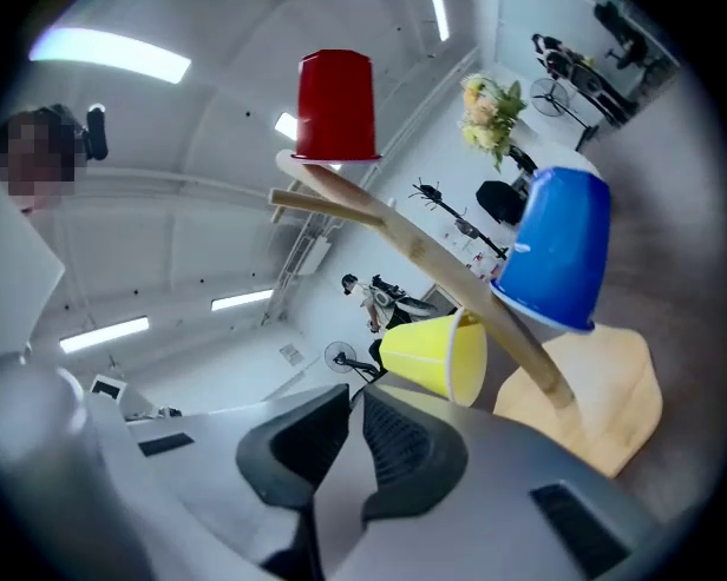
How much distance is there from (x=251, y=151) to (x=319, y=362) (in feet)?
14.52

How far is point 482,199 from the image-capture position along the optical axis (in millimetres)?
2370

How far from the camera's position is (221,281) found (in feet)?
8.49

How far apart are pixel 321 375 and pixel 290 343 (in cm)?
108.8

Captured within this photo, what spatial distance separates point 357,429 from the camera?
1.417ft

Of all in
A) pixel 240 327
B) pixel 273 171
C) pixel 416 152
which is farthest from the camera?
pixel 240 327

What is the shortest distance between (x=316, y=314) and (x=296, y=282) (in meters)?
0.92

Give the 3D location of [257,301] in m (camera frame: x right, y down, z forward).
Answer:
(-2.375, 0.231, 3.645)

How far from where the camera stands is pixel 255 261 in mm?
2997

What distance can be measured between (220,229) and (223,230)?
0.199ft

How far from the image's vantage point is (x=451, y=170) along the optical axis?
261.5 cm

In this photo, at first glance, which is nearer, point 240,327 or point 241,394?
point 241,394

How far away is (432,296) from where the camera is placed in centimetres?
320.1

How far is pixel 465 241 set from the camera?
264.3 cm

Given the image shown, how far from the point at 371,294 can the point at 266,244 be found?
2308mm

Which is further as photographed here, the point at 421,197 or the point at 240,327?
the point at 240,327

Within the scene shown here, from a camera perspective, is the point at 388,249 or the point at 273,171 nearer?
the point at 273,171

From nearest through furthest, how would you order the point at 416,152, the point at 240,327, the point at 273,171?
1. the point at 273,171
2. the point at 416,152
3. the point at 240,327

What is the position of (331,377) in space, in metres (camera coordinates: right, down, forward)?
(-0.796, 2.157, 4.082)

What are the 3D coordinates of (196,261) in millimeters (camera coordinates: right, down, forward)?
(-2438, -450, 2010)

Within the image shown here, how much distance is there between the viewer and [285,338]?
13.462ft

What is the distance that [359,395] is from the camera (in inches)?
153.01

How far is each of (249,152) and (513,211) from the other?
377.3 cm
